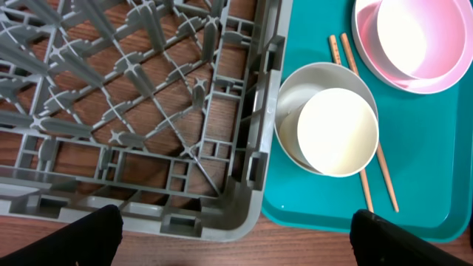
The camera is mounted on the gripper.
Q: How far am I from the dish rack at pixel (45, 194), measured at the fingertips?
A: 6.4 inches
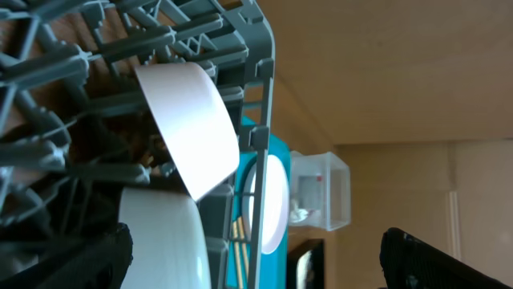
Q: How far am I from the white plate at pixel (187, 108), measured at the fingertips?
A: 4.2 inches
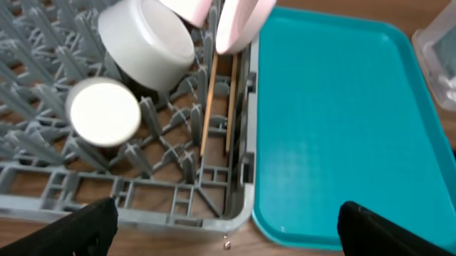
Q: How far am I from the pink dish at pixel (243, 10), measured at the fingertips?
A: 12.2 inches
